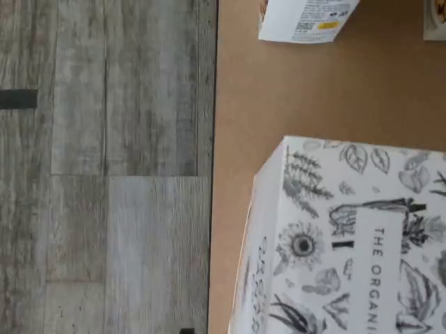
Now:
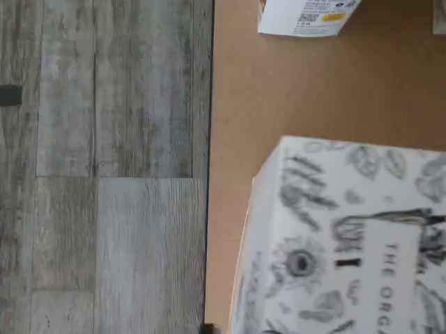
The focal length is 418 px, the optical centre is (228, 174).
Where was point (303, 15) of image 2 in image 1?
[300, 24]
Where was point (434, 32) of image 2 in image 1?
[424, 38]
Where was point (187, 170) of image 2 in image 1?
[193, 168]
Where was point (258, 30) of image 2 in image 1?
[259, 38]
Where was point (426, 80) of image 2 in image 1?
[416, 83]
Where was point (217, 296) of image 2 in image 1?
[221, 285]
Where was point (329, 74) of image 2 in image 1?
[326, 78]
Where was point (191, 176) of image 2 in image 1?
[196, 174]
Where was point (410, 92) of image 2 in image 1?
[401, 94]
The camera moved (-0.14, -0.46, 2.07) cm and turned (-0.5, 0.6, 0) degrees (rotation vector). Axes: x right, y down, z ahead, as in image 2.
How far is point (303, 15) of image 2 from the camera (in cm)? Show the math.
In image 1: (300, 24)
Lens distortion: small
With the camera's turn undone = (300, 24) rotated by (0.5, -0.6, 0) degrees = (296, 20)
Shift in x = 296 - 303 = -7 px, too small to triangulate
Depth ≈ 26.8 cm
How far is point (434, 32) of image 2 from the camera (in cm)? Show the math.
In image 1: (424, 38)
Lens distortion: small
With the camera's turn undone = (424, 38) rotated by (0.5, -0.6, 0) degrees = (419, 35)
Shift in x = 419 - 434 = -15 px
Pixels from centre = 419 - 228 = 191 px
Depth = (focal length × move right - pixels from centre × move ahead) / shift = (418 × (-0.14) - 191 × 2.07) / (-15) = (-58.52 - 395.37) / (-15) = -453.89 / (-15) = 30.3 cm
